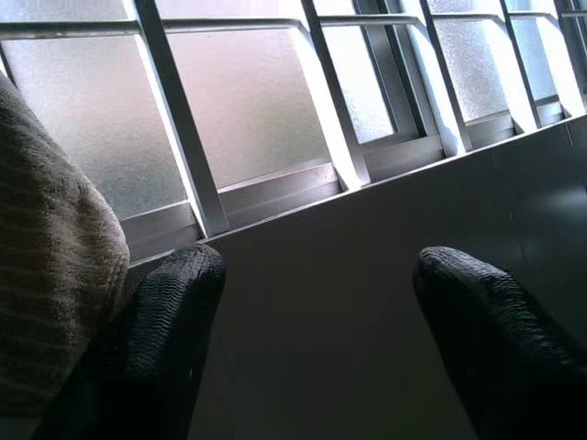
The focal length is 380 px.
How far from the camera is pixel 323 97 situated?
15.90 inches

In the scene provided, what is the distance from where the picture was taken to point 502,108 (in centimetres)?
63.5

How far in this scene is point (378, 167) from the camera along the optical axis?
451 mm

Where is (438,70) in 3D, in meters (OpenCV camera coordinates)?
(0.187, -0.199, 0.496)

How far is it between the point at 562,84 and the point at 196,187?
738 mm

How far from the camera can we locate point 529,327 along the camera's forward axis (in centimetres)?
6.2

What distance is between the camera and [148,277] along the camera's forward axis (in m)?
0.08

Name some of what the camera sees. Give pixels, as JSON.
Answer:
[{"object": "towel", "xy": [50, 276]}]

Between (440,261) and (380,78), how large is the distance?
0.48 meters

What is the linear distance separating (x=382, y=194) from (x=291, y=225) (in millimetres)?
99

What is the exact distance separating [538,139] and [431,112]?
141 millimetres

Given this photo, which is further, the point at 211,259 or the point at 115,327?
the point at 211,259

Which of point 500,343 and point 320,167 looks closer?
point 500,343

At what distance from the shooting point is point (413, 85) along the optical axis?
1.678ft

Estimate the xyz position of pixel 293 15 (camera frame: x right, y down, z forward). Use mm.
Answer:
(-6, -223, 406)

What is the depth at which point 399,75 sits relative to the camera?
0.52 metres

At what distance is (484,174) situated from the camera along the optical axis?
1.367 ft

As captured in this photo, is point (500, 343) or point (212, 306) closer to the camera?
point (500, 343)
